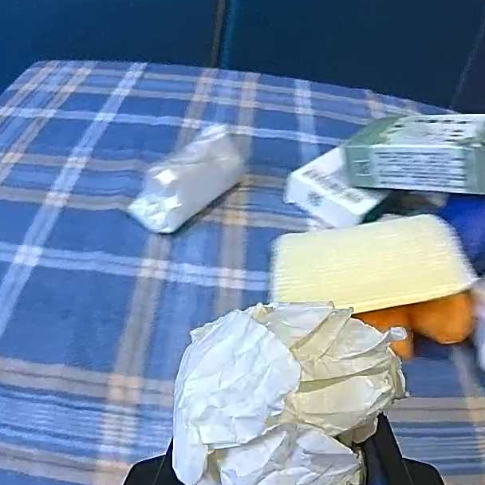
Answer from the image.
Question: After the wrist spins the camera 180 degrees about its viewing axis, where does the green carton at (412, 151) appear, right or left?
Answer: Left

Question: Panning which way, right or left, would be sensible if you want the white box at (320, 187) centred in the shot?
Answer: Right

